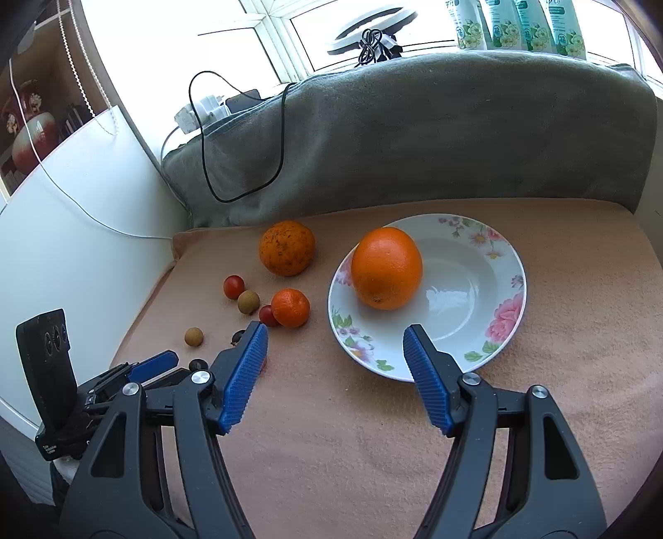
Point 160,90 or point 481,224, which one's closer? point 481,224
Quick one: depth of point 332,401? 0.191 metres
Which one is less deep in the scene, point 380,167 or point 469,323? point 469,323
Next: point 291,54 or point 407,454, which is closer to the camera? point 407,454
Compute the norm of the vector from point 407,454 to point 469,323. 0.116 metres
